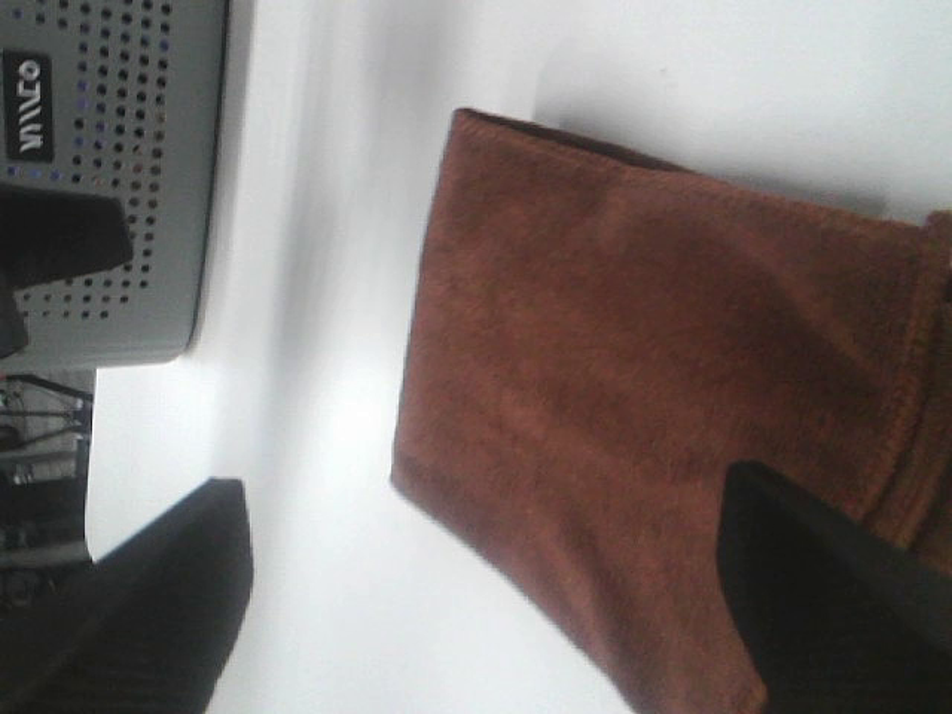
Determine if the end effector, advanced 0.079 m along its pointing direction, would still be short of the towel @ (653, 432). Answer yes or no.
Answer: No
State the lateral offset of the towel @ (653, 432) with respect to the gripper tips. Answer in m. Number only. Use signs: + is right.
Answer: 0.039
